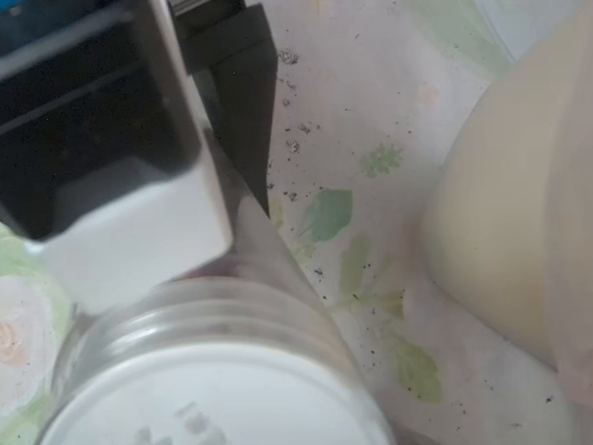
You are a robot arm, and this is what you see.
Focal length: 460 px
> Which is farther from the spot the photo was taken from, the surface at (354, 237) or the surface at (505, 159)?
The surface at (354, 237) is further away.
> quick check: the surface at (257, 323) or the surface at (476, 328) closer to cam?
Looks like the surface at (257, 323).
> Tell me how far into the scene the surface at (422, 393) sits, measured from the camera. (in cm)
34.4 centimetres, roughly.
> Could you figure out which of the surface at (250, 121) and the surface at (10, 426) is farther away?
Looks like the surface at (10, 426).
